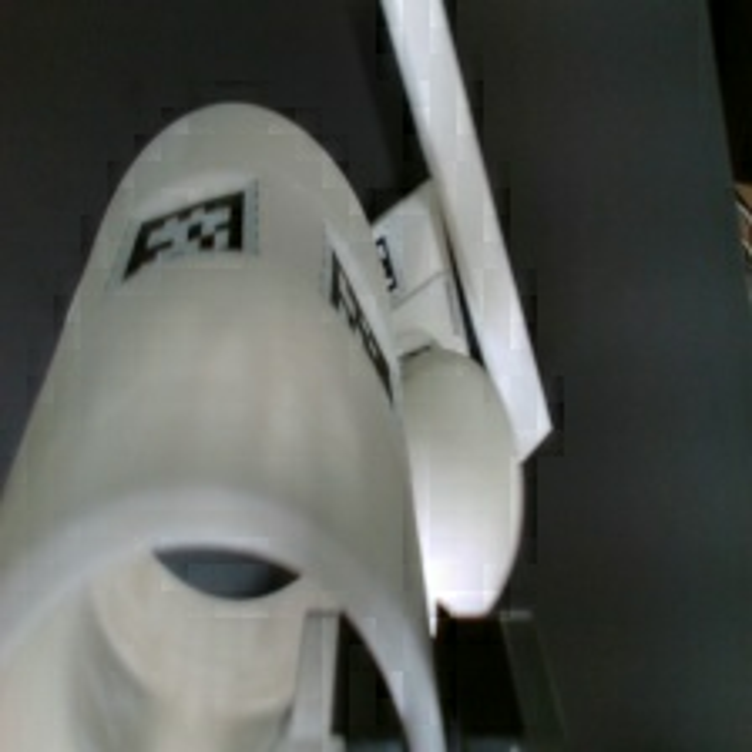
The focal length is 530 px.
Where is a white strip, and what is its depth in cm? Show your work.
Pixel: (421, 38)
Edges: (449, 230), (494, 218)
Size in the image = √((494 − 449)² + (230 − 218)²) = 47 px
Real size ≈ 2.4 cm
Depth = focal length × real size ÷ size in the image = 530 × 2.4 ÷ 47 = 27.1 cm
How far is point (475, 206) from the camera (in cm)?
28.1
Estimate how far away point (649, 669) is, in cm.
38.4
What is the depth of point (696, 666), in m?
0.39
